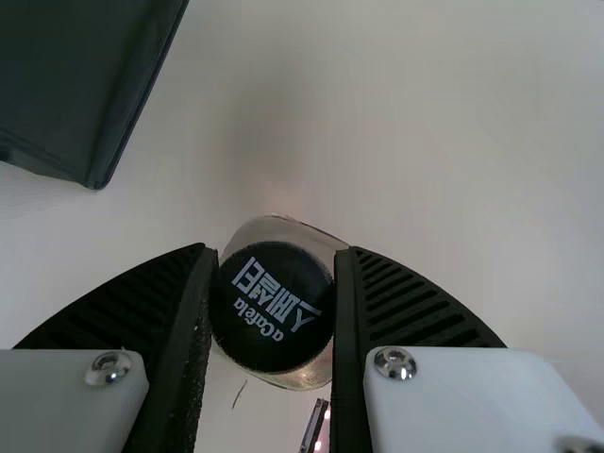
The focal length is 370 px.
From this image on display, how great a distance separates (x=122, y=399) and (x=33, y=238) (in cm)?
34.4

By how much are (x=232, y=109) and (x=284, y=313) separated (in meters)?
0.271

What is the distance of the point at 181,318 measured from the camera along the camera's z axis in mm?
88

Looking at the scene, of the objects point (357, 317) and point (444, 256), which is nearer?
point (357, 317)

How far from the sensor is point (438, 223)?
0.290 metres

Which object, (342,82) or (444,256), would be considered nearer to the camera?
(444,256)

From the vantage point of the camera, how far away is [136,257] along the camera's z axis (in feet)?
1.030

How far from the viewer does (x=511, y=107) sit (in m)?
0.306

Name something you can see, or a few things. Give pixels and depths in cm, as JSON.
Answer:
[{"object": "coffee bottle", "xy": [272, 307], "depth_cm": 10.7}]

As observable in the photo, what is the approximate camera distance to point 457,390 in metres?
0.063

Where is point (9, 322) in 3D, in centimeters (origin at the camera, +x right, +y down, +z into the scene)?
(-25.1, 8.7, 31.3)

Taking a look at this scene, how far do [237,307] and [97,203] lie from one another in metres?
0.282

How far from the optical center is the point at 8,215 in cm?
33.9

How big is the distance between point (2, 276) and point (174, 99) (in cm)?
22.1

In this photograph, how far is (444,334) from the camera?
0.083 metres

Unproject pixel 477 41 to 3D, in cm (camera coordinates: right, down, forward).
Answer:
(15.6, -15.9, 32.5)

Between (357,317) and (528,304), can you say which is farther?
(528,304)

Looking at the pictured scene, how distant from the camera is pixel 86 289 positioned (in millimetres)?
312
